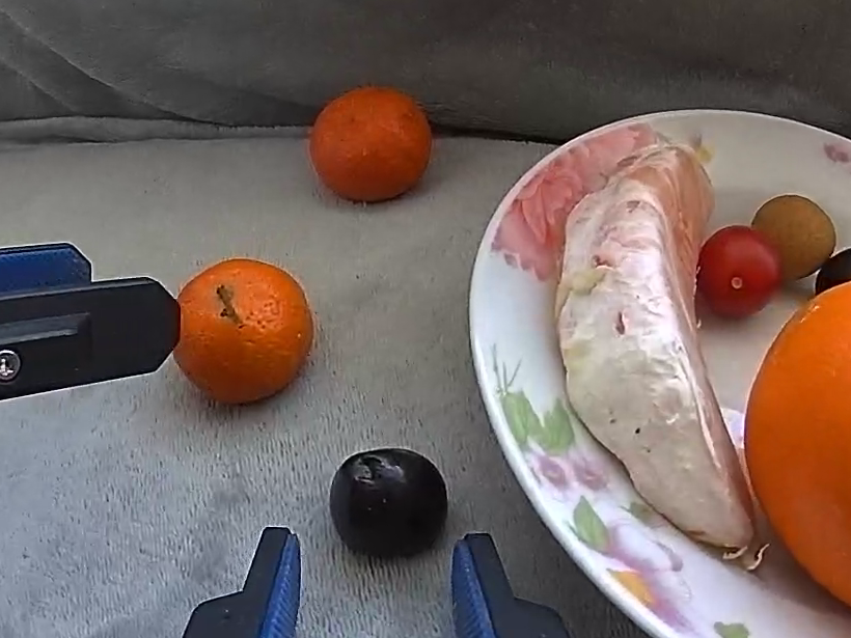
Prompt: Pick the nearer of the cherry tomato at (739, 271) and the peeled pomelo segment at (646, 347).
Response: peeled pomelo segment

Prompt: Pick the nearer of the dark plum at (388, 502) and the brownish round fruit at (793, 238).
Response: dark plum

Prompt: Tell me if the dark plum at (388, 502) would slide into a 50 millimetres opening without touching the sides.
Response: Yes.

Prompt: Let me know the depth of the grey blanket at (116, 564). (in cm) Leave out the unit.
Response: 14.2

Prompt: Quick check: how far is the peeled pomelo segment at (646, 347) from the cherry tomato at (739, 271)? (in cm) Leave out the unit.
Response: 5.8

